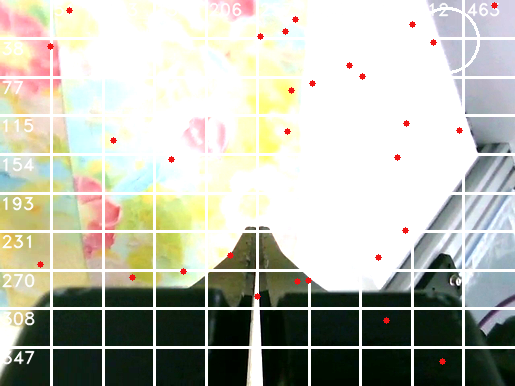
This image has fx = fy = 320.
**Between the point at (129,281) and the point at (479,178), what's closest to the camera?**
point at (129,281)

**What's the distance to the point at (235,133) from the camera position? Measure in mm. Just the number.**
214

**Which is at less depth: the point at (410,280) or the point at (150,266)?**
point at (150,266)

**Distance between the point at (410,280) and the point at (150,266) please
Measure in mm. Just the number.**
293

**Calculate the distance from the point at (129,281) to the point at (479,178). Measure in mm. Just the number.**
448

